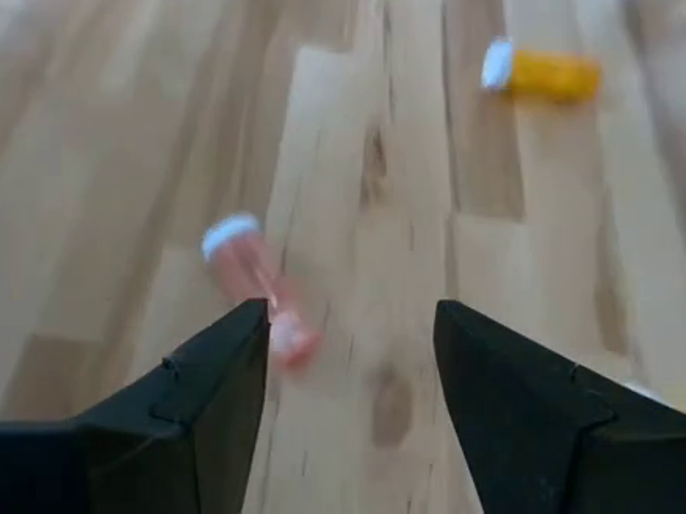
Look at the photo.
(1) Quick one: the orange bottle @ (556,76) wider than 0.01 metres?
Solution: yes
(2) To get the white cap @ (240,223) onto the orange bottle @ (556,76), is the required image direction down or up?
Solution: up
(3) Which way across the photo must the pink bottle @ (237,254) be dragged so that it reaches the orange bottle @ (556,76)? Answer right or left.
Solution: right
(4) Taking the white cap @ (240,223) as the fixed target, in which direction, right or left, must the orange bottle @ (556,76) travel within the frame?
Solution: left
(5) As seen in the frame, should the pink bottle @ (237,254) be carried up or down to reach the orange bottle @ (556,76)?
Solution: up
